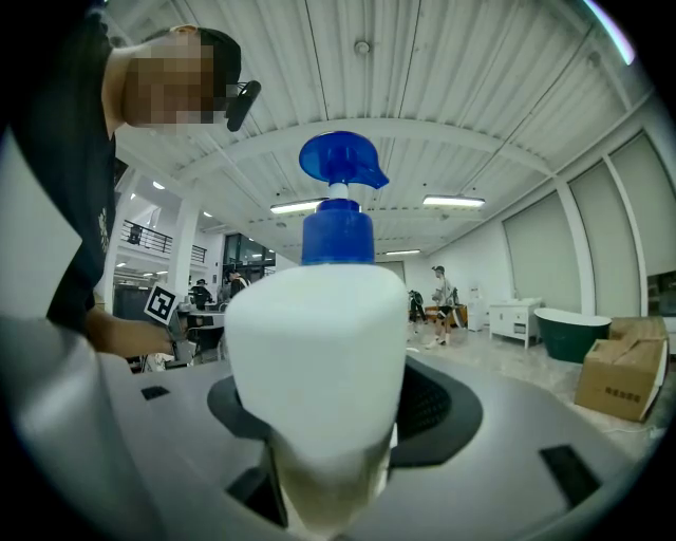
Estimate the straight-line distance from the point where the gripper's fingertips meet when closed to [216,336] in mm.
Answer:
342

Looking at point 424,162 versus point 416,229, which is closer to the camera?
point 424,162

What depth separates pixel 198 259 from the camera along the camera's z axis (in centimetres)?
717.3

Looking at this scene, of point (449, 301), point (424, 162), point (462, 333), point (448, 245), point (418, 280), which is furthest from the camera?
point (418, 280)

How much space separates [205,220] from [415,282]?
10727 mm

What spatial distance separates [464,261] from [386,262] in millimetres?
3315

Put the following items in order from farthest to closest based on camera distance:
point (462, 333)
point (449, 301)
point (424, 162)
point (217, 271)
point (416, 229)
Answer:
point (217, 271), point (416, 229), point (462, 333), point (449, 301), point (424, 162)

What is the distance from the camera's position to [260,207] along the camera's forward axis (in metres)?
2.771

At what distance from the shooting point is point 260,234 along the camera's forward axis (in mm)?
3797

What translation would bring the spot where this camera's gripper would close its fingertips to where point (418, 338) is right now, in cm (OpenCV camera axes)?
(194.7, 163.9, 344.2)

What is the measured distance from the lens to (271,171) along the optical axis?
189.9 centimetres

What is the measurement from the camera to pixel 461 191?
226.5cm

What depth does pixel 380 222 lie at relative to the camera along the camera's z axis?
372.2 cm

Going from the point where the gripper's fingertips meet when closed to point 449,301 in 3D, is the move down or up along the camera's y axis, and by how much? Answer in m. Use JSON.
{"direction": "down", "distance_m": 0.578}

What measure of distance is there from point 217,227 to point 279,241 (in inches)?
225.70

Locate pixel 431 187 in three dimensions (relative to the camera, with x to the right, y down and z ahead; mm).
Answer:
(1545, -1407, 2318)

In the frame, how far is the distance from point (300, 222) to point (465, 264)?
4.614 metres

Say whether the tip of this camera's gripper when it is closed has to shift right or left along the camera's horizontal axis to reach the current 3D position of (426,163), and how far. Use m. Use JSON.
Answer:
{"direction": "right", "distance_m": 1.190}

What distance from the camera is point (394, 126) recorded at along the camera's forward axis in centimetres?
122.2

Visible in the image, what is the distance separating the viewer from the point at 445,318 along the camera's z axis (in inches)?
112.46

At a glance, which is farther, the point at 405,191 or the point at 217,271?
the point at 217,271

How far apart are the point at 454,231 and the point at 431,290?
251.8 cm

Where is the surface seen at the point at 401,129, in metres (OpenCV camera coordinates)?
(0.611, -1.401, 1.221)

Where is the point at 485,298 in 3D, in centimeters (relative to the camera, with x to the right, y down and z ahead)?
(363.9, 70.7, 316.6)

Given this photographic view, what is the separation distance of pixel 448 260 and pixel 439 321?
2737mm

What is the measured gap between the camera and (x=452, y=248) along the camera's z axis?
14.657 ft

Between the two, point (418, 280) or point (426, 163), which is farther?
point (418, 280)
